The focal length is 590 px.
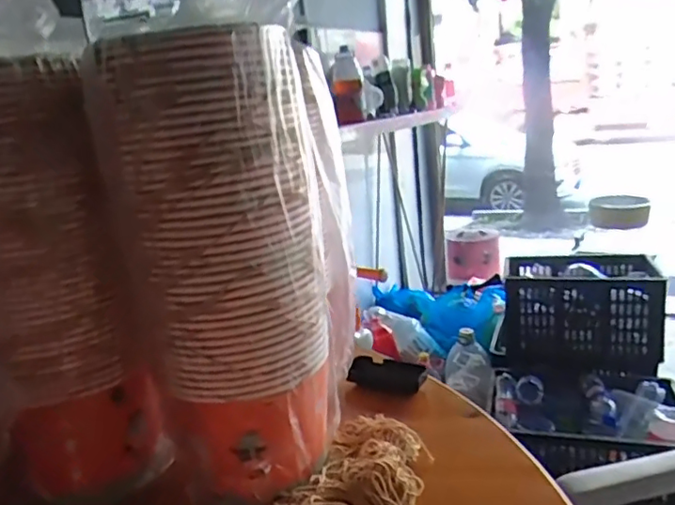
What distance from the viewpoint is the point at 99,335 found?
525 millimetres

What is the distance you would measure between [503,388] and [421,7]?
145.4 centimetres

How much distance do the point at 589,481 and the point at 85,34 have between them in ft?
3.694

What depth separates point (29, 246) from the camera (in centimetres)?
49.5

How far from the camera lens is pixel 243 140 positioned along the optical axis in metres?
0.449

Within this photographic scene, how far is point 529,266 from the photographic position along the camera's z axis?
193.1 centimetres

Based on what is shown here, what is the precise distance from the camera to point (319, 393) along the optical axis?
1.850 feet

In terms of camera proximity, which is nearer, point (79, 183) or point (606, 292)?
point (79, 183)

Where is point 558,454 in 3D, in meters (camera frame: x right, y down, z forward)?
(0.548, 0.501, 1.450)

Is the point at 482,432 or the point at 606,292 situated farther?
the point at 606,292

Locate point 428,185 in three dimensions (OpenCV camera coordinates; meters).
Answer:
(0.411, -0.305, 2.658)

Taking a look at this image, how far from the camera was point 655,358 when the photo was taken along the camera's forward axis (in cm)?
171.9

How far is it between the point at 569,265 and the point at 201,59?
1699 mm

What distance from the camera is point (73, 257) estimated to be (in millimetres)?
503

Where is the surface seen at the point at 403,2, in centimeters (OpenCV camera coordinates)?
(25.2, -95.4, 223.1)

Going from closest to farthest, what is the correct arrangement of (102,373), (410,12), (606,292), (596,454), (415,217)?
(102,373)
(596,454)
(606,292)
(410,12)
(415,217)

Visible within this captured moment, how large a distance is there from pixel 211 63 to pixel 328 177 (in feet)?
0.835

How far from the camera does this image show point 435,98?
85.26 inches

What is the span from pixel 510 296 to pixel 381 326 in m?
0.560

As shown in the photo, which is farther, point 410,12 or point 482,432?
point 410,12

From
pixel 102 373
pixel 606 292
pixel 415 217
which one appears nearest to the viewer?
pixel 102 373

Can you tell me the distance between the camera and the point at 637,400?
154.5cm

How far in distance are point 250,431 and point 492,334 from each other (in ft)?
5.276
